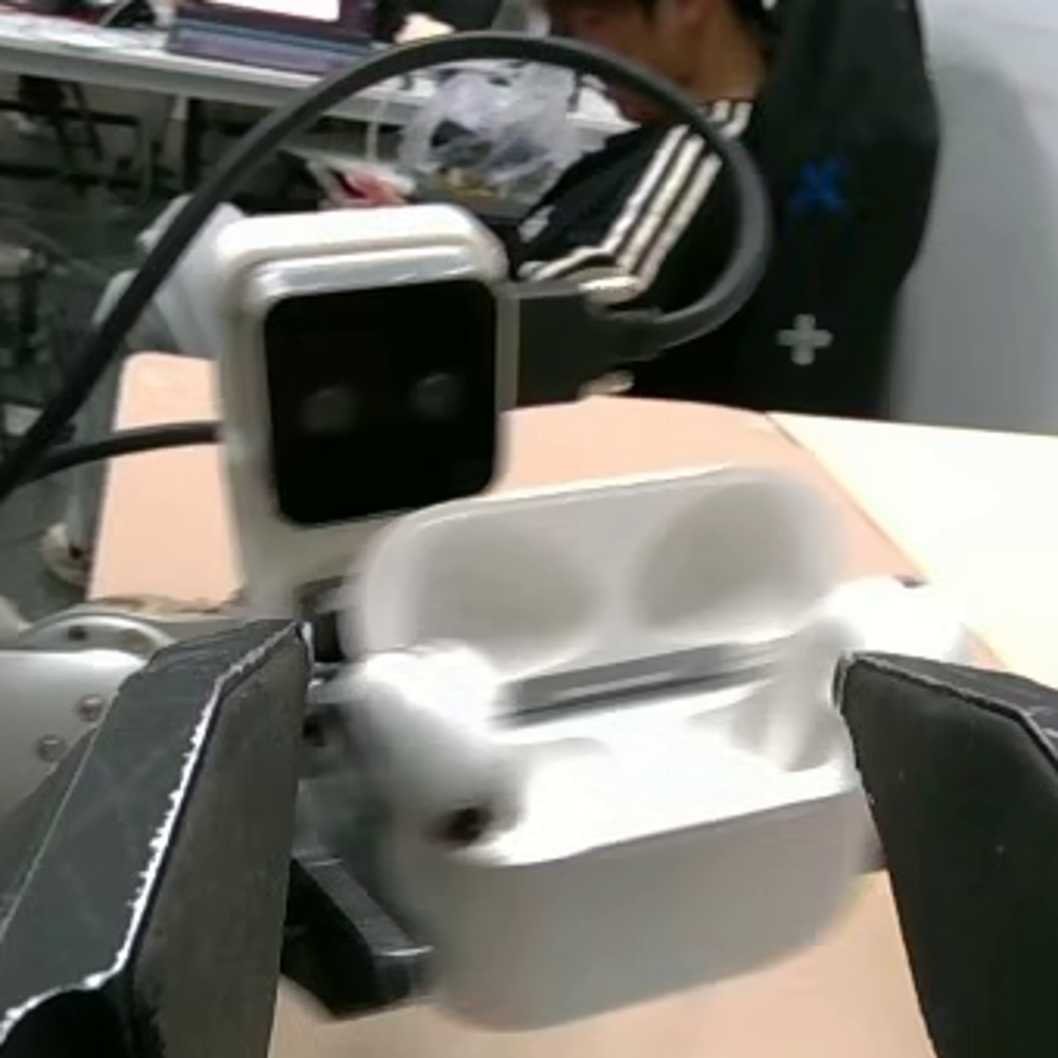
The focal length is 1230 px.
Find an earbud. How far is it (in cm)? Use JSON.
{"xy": [424, 707], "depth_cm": 13.0}
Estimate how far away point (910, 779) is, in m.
0.093
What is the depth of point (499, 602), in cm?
15.8
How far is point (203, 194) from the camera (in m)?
0.218
